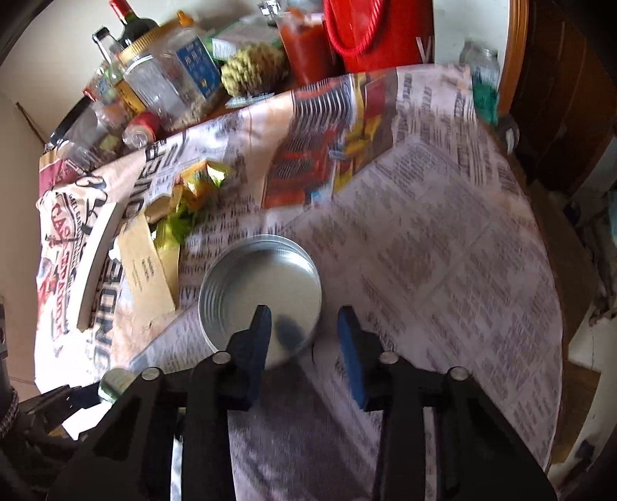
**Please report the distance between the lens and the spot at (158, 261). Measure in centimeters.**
roughly 13.9 centimeters

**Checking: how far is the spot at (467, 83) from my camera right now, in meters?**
roughly 0.130 meters

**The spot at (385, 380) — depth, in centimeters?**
roughly 6.8 centimeters

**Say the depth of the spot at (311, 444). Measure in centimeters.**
roughly 9.9 centimeters

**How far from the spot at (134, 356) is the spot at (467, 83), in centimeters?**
roughly 37.2 centimeters

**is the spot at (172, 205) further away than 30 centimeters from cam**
no

